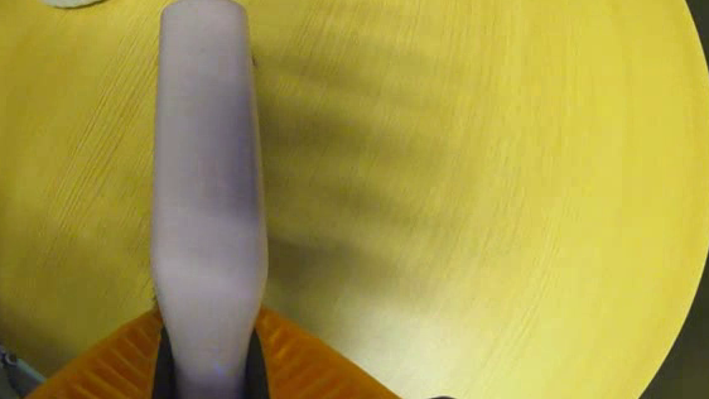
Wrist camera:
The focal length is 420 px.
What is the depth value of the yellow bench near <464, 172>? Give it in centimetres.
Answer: 24.8
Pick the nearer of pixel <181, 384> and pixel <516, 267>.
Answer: pixel <181, 384>
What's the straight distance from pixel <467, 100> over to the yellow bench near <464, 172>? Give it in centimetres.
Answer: 5.3
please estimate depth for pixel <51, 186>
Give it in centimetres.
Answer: 22.4
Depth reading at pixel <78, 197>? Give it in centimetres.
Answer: 22.6
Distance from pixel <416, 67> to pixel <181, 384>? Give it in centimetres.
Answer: 24.0
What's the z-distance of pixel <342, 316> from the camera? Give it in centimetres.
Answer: 23.2
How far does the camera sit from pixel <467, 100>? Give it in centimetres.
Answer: 25.4
